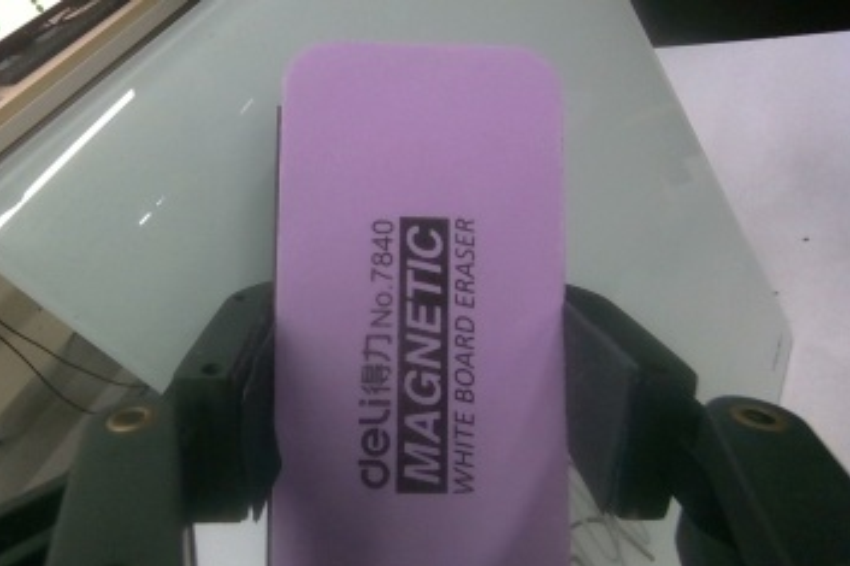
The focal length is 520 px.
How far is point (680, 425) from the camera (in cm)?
7.0
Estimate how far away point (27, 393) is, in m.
1.691
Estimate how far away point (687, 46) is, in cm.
48.0
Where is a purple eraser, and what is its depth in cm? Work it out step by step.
Position in the image: (420, 494)
Endpoints: (278, 310), (559, 310)
Size in the image = 559 - 278 = 281 px
Real size ≈ 4.7 cm
Depth = focal length · real size / size in the image = 520 · 4.7 / 281 = 8.7 cm
